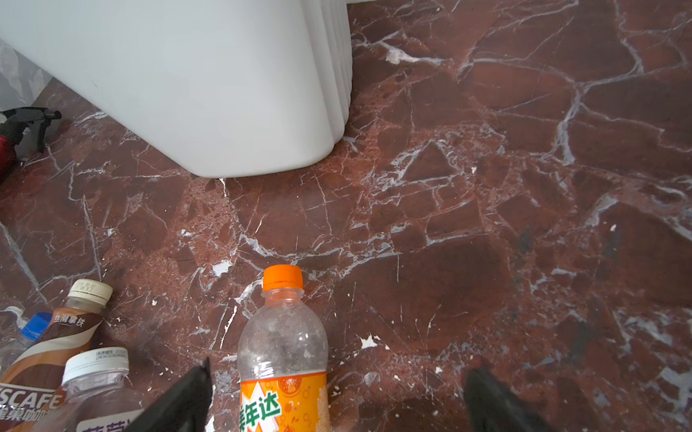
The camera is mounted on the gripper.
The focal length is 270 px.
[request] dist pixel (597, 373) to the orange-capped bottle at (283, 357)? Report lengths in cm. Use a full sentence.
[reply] The direct distance between pixel (597, 373) and the orange-capped bottle at (283, 357) works out to 19.7 centimeters.
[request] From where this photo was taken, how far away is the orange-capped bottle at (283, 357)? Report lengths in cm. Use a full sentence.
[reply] Along the camera's viewing axis, the orange-capped bottle at (283, 357) is 16.1 centimeters out.
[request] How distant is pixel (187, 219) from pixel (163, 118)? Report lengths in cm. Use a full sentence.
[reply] Measured point to point, pixel (163, 118) and pixel (187, 219) are 12.1 centimeters apart.
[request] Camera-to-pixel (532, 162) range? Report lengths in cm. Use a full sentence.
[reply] The depth at pixel (532, 162) is 23.8 centimeters.
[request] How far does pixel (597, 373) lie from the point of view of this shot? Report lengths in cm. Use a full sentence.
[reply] The estimated depth of pixel (597, 373) from the camera is 17.4 centimeters.
